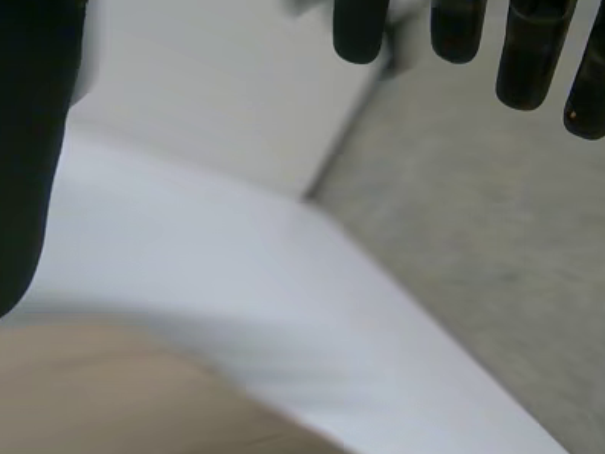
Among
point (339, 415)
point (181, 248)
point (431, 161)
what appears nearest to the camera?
point (339, 415)

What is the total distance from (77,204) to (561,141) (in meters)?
0.507

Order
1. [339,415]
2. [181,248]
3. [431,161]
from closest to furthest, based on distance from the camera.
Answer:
1. [339,415]
2. [181,248]
3. [431,161]

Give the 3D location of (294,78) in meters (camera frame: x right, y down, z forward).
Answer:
(-0.010, -0.196, 0.821)

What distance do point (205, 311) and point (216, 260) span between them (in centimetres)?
10.4

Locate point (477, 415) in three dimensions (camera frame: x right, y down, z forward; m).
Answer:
(0.167, 0.179, 0.553)

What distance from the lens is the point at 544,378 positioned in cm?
62.2

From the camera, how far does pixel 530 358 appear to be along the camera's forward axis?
63.7cm

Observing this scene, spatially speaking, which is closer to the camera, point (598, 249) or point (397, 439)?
point (397, 439)

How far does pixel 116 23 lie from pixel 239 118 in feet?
0.640

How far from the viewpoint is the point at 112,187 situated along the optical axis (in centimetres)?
59.8

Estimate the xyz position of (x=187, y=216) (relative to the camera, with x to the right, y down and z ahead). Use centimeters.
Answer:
(-11.8, -1.0, 63.3)

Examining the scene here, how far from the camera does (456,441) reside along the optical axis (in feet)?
1.587

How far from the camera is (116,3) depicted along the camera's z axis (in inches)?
25.86

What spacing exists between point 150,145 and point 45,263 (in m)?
0.362

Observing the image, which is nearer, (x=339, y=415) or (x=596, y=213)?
(x=339, y=415)

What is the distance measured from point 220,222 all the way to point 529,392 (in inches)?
15.11

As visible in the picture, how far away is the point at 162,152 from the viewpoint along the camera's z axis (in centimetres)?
77.1

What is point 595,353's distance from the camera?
0.589 m

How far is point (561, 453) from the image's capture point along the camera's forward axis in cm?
57.2

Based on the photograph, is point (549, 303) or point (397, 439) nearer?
point (397, 439)

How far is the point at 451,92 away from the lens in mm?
795

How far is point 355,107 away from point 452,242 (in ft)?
0.906
